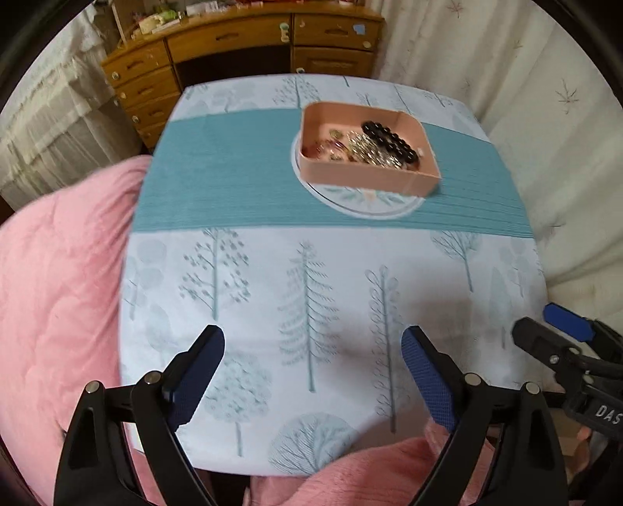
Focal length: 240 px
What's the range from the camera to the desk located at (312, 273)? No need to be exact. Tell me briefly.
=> 26 centimeters from the camera.
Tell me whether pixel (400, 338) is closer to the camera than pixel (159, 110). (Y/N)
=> Y
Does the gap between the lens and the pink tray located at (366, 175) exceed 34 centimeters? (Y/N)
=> N
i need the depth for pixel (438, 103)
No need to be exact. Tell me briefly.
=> About 39 centimeters.
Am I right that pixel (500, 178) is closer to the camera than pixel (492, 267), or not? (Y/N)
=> N
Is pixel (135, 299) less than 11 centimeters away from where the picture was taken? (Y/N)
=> N
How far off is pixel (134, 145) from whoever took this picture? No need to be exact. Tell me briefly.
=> Looks like 93 centimeters.
